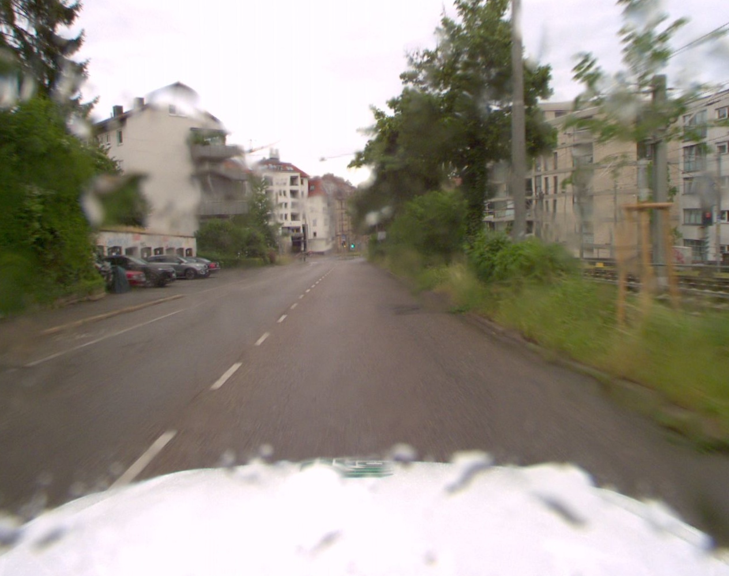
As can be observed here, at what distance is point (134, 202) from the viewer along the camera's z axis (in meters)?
44.4

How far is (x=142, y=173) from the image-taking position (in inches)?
1961

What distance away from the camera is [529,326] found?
8748 millimetres

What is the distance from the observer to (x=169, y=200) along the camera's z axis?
170ft

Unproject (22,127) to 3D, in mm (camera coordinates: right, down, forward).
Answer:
(-8922, -4134, 13878)

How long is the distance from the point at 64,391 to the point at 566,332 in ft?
20.9

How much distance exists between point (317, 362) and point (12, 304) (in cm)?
1017

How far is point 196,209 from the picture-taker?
53.3m

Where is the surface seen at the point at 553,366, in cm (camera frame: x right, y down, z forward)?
(236, 96, 727)

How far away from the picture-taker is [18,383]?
7.08m

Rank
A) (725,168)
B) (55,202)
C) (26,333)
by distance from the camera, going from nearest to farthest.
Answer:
(26,333) < (55,202) < (725,168)

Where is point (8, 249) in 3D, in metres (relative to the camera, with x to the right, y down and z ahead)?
(-9.00, -0.97, 13.62)

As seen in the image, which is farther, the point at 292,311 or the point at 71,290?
the point at 71,290

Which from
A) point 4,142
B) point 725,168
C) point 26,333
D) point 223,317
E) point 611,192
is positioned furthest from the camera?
point 611,192

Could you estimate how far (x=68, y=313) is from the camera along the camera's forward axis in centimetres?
1513

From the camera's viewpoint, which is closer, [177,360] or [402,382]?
[402,382]

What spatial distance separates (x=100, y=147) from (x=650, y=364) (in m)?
48.2

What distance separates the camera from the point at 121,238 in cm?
3335

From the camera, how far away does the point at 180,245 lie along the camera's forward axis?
148ft

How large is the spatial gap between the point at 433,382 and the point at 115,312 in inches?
448

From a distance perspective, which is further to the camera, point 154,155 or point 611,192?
point 611,192

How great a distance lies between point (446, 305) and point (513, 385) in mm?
7902

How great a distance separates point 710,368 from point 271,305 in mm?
12014
